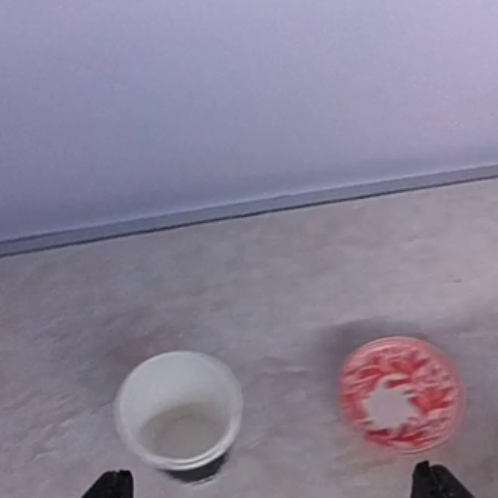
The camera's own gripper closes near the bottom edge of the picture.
L/R offset from the gripper to the cup at x=179, y=403 - 2.8 inches left.
end effector to the cup at x=179, y=403 axial - 9.9 inches.
